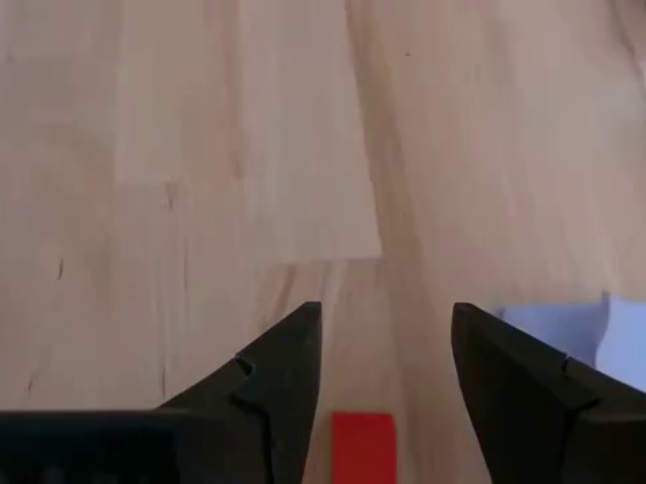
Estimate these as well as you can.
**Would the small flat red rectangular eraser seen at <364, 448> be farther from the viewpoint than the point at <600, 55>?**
No

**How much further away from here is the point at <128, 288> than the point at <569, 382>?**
80 mm

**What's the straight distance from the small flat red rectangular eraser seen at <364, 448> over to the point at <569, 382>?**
84 mm

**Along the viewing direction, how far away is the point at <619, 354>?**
147 mm

